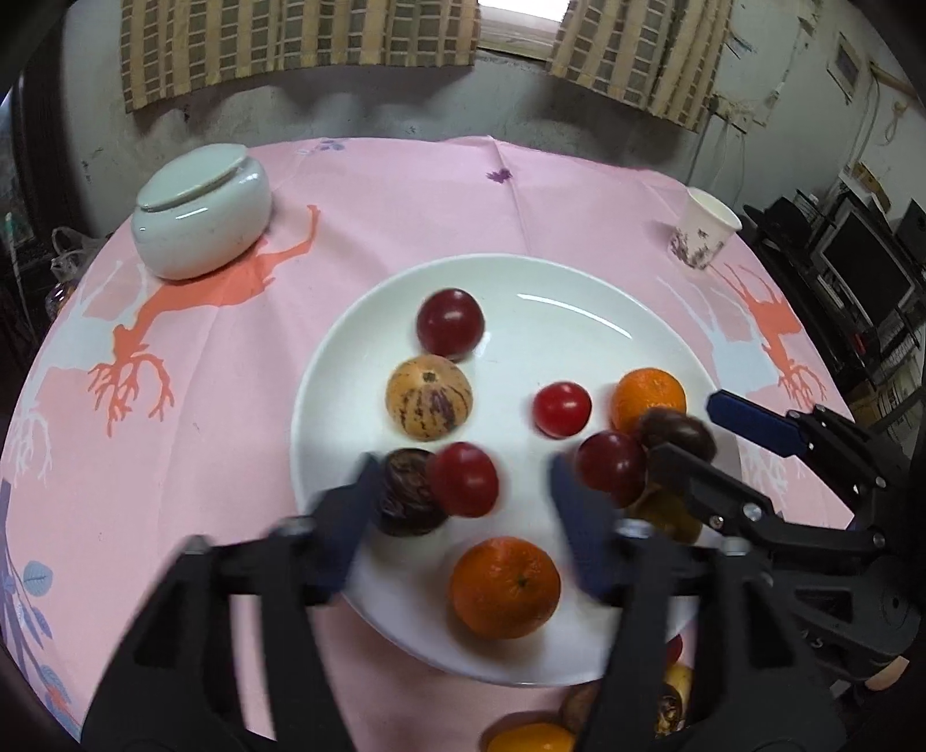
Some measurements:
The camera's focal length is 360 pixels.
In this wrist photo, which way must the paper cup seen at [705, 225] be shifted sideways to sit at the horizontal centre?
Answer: left
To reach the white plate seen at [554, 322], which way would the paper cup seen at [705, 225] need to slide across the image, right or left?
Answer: left
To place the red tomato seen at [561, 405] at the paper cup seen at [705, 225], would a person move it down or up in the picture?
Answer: up
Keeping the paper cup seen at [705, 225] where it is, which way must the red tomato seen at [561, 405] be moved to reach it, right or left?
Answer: right
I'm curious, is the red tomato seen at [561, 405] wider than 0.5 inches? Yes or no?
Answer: Yes.
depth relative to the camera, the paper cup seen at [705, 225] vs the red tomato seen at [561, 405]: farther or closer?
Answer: farther
